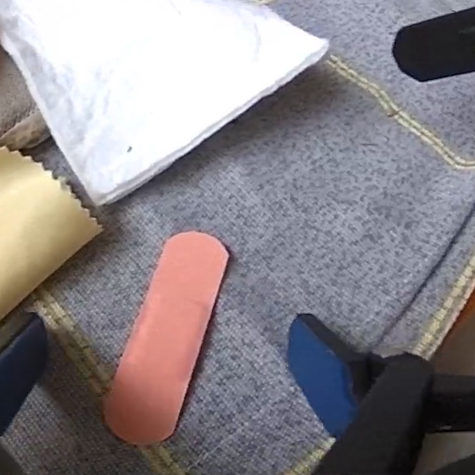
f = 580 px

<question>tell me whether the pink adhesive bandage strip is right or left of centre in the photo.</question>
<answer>left</answer>
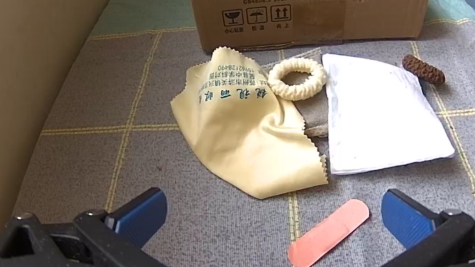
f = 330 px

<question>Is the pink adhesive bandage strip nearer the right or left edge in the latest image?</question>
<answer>right</answer>
